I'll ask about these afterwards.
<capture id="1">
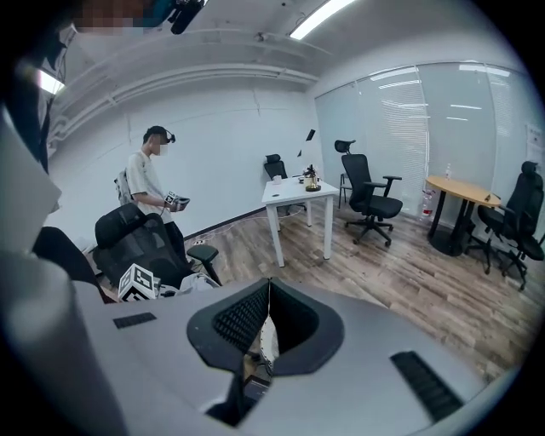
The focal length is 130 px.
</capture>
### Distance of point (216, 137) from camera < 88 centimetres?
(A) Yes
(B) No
B

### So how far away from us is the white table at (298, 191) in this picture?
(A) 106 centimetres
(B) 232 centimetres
A

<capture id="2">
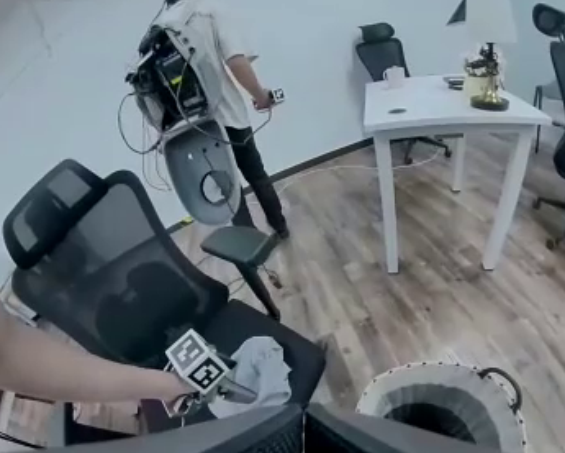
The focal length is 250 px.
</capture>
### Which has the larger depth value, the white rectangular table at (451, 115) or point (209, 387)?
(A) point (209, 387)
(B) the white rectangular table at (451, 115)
B

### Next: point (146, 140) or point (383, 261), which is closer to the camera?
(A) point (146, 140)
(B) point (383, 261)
B

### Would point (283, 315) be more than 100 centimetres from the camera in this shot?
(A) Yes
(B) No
A

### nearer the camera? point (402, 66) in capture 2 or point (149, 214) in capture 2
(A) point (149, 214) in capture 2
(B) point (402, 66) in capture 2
A

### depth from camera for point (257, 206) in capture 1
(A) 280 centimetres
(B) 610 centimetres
A

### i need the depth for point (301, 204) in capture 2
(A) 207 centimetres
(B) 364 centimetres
A

